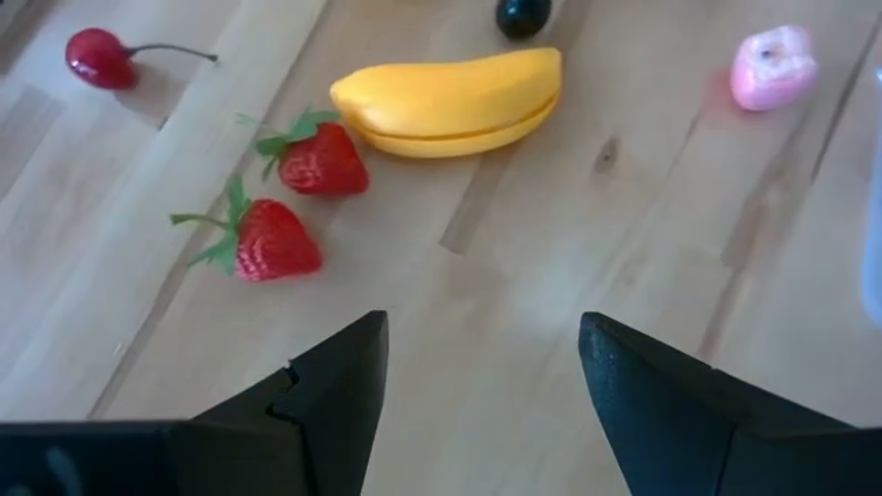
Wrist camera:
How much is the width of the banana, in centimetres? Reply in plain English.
Close to 3.5 centimeters.
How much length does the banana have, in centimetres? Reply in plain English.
8.6 centimeters.
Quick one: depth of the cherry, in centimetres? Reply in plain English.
Depth: 18.0 centimeters.
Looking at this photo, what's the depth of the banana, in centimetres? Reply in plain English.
Its depth is about 16.4 centimeters.
